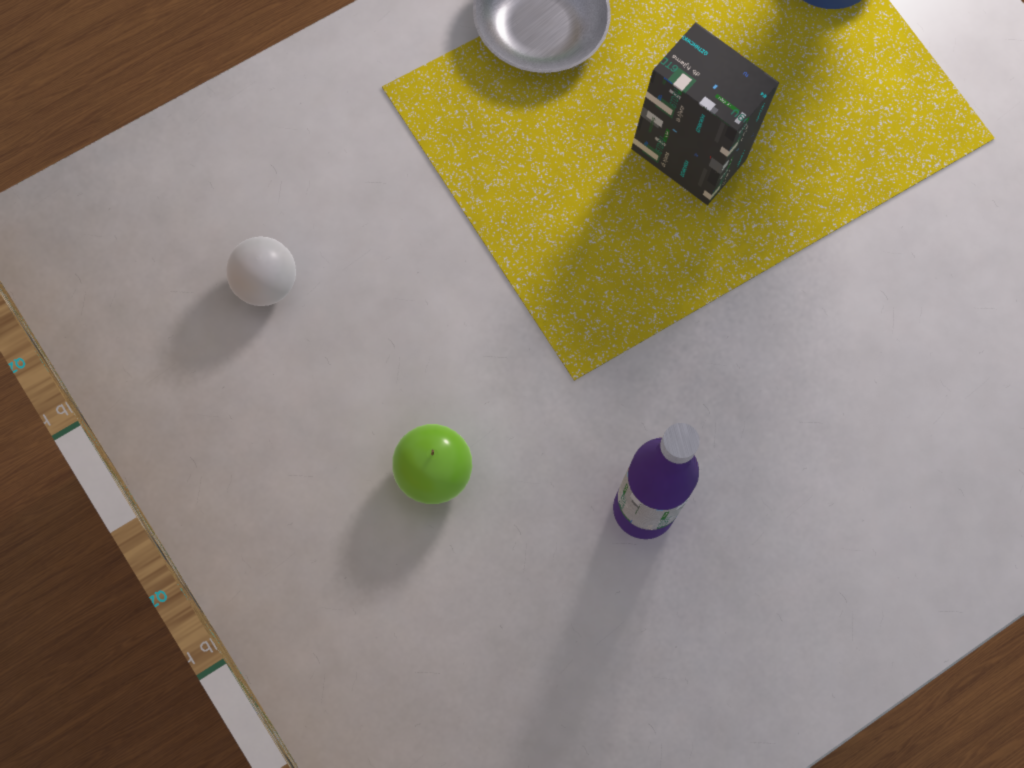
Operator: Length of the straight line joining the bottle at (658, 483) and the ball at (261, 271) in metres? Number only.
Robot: 0.43
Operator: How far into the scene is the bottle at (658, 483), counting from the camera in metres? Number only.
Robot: 1.39
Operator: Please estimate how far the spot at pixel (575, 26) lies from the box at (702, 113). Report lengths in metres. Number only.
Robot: 0.25
